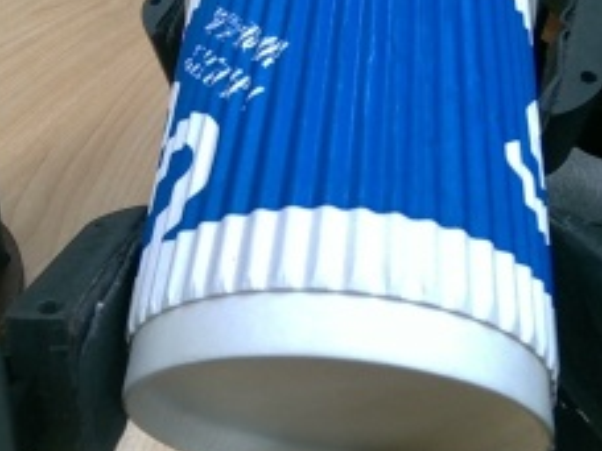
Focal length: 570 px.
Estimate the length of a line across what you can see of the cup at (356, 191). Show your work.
True size ≈ 5.1 cm
Edge pixels: (154, 191), (545, 191)
Size in pixels = 545 − 154 = 391 px
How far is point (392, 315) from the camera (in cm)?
5.7
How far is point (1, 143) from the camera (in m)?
0.302
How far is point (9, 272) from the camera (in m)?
0.232
